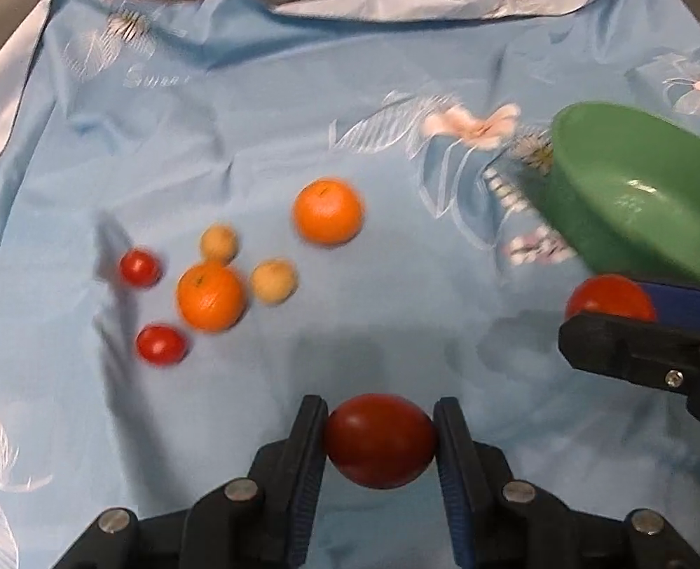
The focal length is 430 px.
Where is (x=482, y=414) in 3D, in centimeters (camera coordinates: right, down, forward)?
(6.5, 6.4, 19.8)

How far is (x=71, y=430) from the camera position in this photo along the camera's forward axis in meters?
0.187

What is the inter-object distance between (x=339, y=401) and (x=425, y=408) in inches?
1.68

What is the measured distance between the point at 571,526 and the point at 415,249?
0.711ft

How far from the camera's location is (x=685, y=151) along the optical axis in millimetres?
254

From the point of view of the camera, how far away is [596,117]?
26.4 centimetres

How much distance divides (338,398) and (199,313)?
0.275 ft

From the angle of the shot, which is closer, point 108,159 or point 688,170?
point 688,170

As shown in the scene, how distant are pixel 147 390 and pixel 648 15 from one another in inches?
32.18

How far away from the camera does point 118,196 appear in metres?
0.269

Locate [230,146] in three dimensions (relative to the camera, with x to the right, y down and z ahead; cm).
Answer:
(-9.3, -10.6, 31.1)

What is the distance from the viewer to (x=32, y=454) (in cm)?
17.7

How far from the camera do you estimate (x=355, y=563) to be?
144 mm

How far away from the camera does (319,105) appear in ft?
1.225

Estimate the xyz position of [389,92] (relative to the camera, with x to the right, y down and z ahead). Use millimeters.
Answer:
(36, -187, 389)

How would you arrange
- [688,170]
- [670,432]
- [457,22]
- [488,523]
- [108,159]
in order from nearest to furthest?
[488,523] < [670,432] < [688,170] < [108,159] < [457,22]

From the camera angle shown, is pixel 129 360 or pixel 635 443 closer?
pixel 635 443

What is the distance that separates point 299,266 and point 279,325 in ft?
0.140

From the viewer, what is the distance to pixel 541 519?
0.206 ft

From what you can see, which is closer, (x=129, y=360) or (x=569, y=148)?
(x=129, y=360)

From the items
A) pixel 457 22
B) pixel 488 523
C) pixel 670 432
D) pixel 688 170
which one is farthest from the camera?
pixel 457 22

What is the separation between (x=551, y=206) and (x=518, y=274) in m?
0.047

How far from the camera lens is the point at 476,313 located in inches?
9.34
